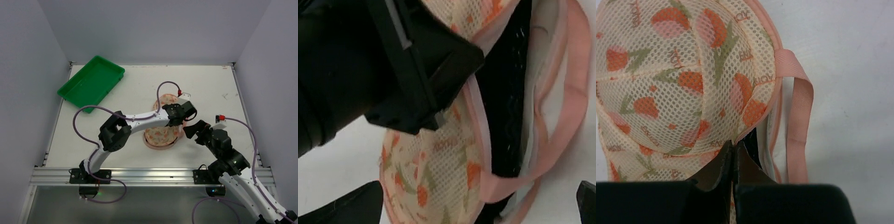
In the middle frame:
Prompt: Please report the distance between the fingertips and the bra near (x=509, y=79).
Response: 149 millimeters from the fingertips.

